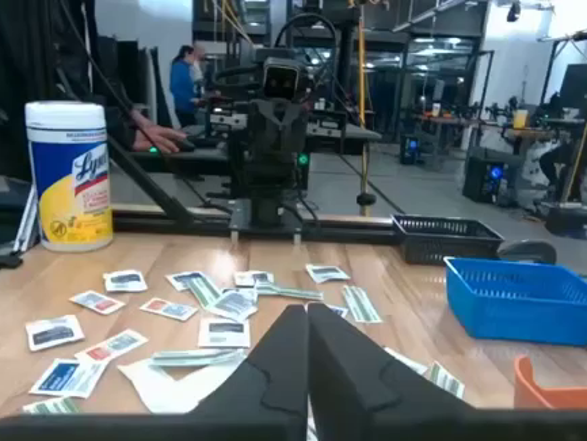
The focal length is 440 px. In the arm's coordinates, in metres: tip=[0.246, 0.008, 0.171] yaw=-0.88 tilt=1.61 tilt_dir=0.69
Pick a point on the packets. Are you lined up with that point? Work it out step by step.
Packets: pixel (114, 345)
Spot straight below the gripper: below the picture
Error right in the picture ≈ -0.148 m
Error up in the picture ≈ 0.279 m
Picture right, in the arm's axes = (cos(yaw), sin(yaw)) = (cos(-0.88), sin(-0.88)) = (0.637, -0.771)
Picture up, in the arm's axes = (-sin(yaw), cos(yaw)) = (0.771, 0.637)
Move = error right × picture right + error up × picture up = -0.148 × (0.637, -0.771) + 0.279 × (0.771, 0.637) = (0.121, 0.292) m
Target = tip + move = (0.246, 0.008) + (0.121, 0.292) = (0.367, 0.300) m
Length of the move = √(0.121² + 0.292²) = 0.316 m
Lined up (within 0.02 m)? 0.316 ≥ 0.02, so no
